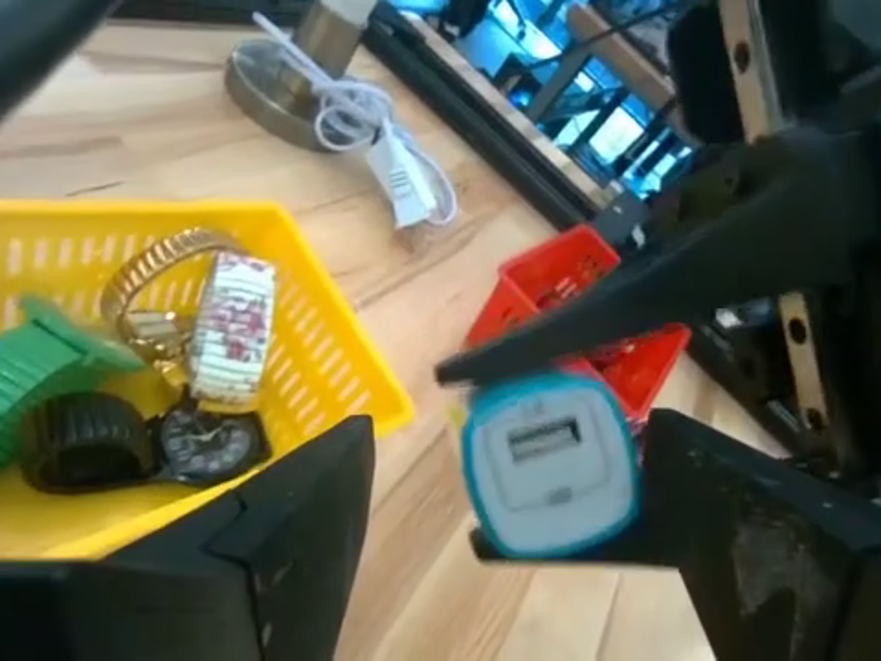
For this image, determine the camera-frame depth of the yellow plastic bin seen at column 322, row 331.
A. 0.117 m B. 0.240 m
B. 0.240 m

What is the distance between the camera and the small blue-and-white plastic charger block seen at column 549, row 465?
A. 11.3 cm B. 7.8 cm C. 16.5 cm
A. 11.3 cm

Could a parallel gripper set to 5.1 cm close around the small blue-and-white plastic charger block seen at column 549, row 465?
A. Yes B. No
A. Yes

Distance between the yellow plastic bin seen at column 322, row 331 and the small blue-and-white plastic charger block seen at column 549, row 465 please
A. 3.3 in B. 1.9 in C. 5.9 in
C. 5.9 in

